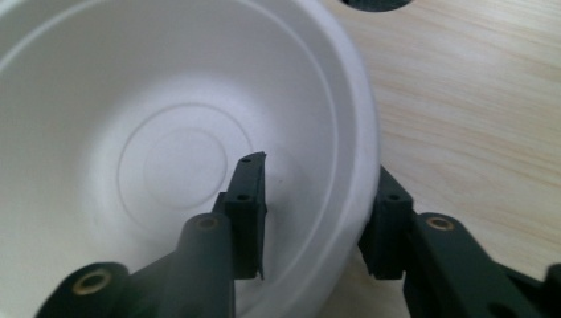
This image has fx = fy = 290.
which one closer to camera, the white bowl at 134,133 or point 359,147?
A: the white bowl at 134,133
B: point 359,147
=> B
I'd like the distance from the camera to point 413,92.
A: 12.4 centimetres
B: 18.6 centimetres
C: 5.5 centimetres
D: 8.3 centimetres
=> A
how far apart the white bowl at 134,133 and point 359,147
A: 10.0 centimetres
B: 16.8 centimetres
=> A
Let me know the depth of point 136,221.
A: 19.7 centimetres
B: 33.9 centimetres
C: 11.5 centimetres
D: 6.7 centimetres
=> C
How far is point 204,54 from me, looking through this camera?
A: 12.2 centimetres
B: 5.6 centimetres
C: 8.3 centimetres
=> A
For this image, determine the depth of point 215,126.
A: 60.2 centimetres
B: 27.5 centimetres
C: 12.6 centimetres
=> C
depth from camera for point 24,23
A: 22.3 centimetres
B: 32.5 centimetres
C: 15.4 centimetres
D: 10.6 centimetres
=> D
